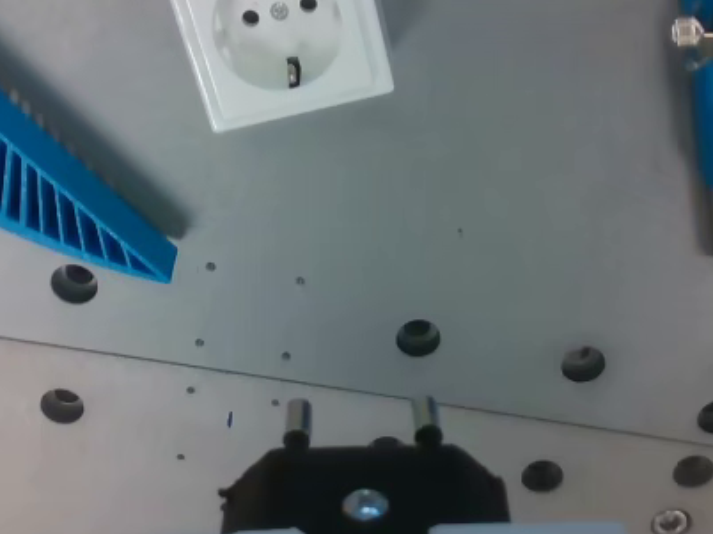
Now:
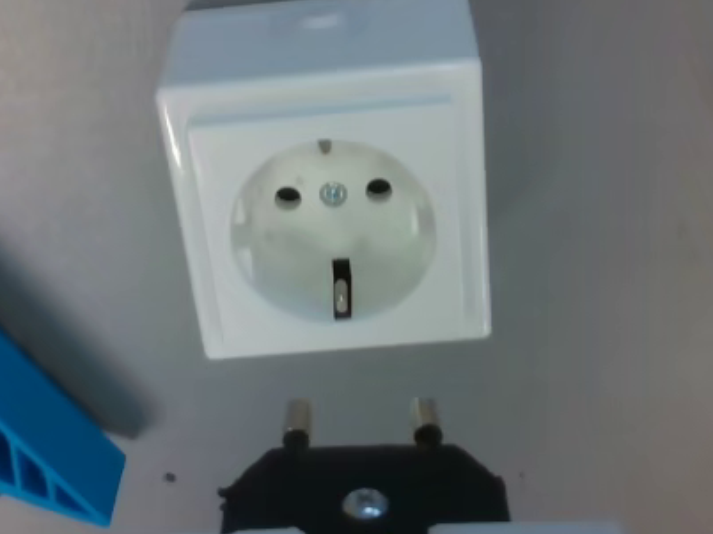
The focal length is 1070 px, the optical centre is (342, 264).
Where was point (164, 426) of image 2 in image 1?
[201, 227]
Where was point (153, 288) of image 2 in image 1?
[178, 118]
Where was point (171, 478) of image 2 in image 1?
[211, 266]
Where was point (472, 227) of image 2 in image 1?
[368, 15]
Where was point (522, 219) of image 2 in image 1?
[421, 31]
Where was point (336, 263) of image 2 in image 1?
[288, 59]
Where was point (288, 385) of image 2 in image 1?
[282, 181]
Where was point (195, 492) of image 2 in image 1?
[230, 274]
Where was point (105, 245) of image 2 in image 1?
[141, 90]
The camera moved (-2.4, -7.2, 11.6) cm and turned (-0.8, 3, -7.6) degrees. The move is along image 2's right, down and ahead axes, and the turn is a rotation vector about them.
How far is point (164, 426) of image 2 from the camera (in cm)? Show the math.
In image 1: (201, 227)
Lens distortion: small
Corrected for the turn = (201, 227) rotated by (0.8, -3, 7.6) degrees = (151, 189)
Parallax in y = 189 - 426 = -237 px
Pixels from centre = 189 - 264 = -75 px
Depth = (focal length · move down - pixels from centre · move ahead) / parallax = (1070 · (-7.2) - (-75) · 11.6) / (-237) = (-7704 - (-870)) / (-237) = -6834 / (-237) = 28.8 cm
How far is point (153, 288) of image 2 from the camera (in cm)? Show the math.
In image 1: (178, 118)
Lens distortion: small
Corrected for the turn = (178, 118) rotated by (0.8, -3, 7.6) degrees = (142, 77)
Parallax in y = 77 - 288 = -211 px
Pixels from centre = 77 - 264 = -187 px
Depth = (focal length · move down - pixels from centre · move ahead) / parallax = (1070 · (-7.2) - (-187) · 11.6) / (-211) = (-7704 - (-2169.2)) / (-211) = -5534.8 / (-211) = 26.2 cm
